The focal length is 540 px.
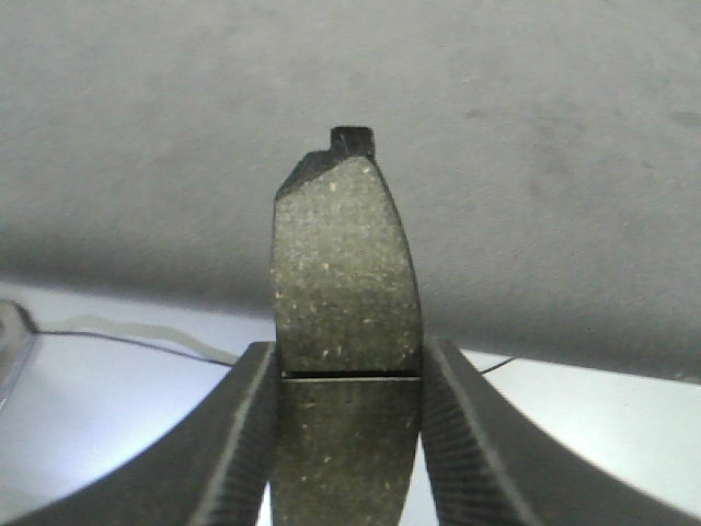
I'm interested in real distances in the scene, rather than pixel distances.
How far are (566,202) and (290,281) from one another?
356 millimetres

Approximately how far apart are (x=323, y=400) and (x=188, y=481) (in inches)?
2.09

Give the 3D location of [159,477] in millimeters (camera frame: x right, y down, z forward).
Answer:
(-24, 29, 68)

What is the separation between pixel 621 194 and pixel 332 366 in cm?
38.8

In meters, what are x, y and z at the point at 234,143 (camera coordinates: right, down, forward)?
(-0.087, -0.078, 0.410)

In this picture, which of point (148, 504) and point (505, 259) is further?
point (505, 259)

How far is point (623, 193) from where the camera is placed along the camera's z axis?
432 millimetres

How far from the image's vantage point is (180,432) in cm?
8.1

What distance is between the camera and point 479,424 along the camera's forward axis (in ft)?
0.274

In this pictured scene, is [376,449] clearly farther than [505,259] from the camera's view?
No

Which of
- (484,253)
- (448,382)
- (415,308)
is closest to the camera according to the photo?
(448,382)

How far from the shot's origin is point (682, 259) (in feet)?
1.336

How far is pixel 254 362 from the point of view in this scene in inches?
4.04

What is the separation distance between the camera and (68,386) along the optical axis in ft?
3.097

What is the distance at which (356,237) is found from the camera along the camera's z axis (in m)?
0.119

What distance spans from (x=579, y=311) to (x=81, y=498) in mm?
372

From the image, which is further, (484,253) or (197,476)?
(484,253)

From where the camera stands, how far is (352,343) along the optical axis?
0.385 ft

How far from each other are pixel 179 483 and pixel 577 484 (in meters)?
0.049

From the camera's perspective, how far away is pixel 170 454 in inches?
2.92

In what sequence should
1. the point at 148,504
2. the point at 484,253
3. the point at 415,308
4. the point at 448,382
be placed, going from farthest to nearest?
the point at 484,253
the point at 415,308
the point at 448,382
the point at 148,504

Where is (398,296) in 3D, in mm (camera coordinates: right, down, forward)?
(11, 11, 119)

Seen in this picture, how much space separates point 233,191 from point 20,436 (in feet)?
3.393
